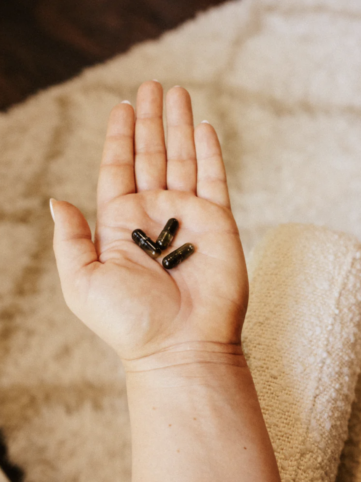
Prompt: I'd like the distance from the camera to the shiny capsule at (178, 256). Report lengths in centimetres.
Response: 31.7 centimetres

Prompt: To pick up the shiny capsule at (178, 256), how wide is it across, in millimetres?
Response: 8 millimetres

